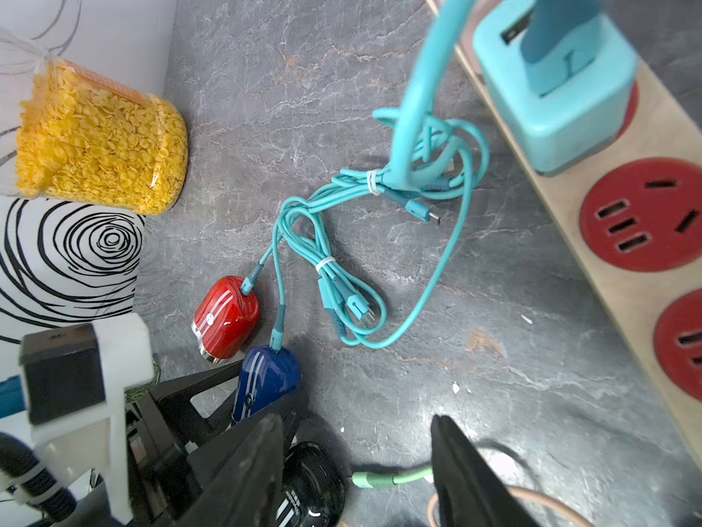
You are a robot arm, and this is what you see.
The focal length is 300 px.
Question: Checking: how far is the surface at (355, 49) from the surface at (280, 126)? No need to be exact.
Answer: 9 cm

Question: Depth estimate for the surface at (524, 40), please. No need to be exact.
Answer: 6 cm

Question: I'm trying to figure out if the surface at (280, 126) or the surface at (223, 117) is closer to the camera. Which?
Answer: the surface at (280, 126)

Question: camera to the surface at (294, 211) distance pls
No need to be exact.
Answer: 22 cm

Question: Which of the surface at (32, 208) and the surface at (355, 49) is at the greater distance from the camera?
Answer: the surface at (32, 208)

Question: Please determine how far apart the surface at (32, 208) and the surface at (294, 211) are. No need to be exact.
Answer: 43 cm

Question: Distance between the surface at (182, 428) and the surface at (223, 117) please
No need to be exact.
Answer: 28 cm

